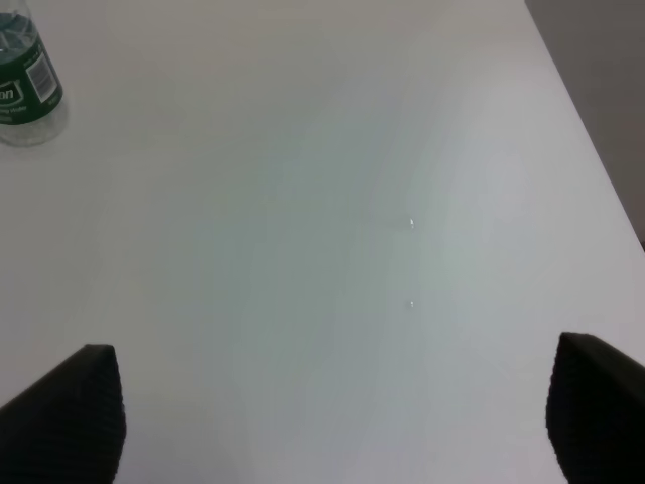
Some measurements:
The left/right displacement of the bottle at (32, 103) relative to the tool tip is 21 centimeters to the left.
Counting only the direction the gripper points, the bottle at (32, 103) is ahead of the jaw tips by 34 centimeters.
